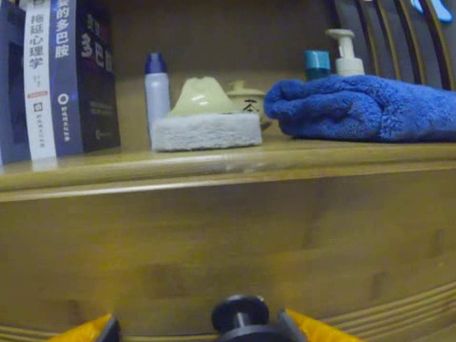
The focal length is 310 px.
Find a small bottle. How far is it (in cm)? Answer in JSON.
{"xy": [154, 68], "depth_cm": 35.9}
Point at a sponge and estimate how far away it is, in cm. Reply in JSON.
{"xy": [196, 131], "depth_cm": 18.4}
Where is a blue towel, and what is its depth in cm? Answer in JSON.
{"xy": [340, 108], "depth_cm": 19.0}
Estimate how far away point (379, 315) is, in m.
0.147
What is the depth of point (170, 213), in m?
0.127
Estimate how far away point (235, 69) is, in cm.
45.3
